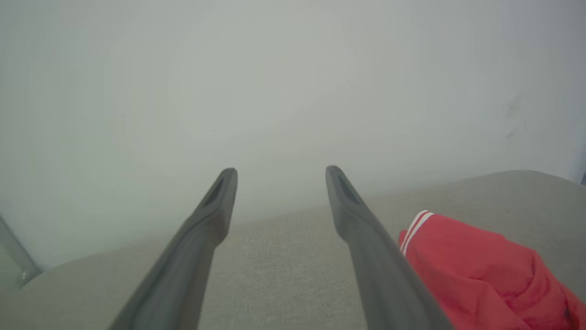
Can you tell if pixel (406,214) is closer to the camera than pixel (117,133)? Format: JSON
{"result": true}

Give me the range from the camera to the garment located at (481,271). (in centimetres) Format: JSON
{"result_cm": 19.8}

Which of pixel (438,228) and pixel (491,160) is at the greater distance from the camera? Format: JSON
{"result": "pixel (491,160)"}

